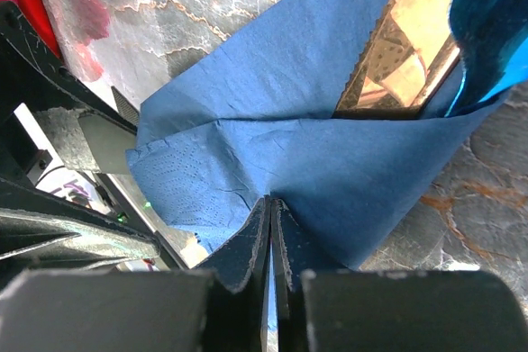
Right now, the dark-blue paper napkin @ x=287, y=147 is 4.2 centimetres from the gripper tips.
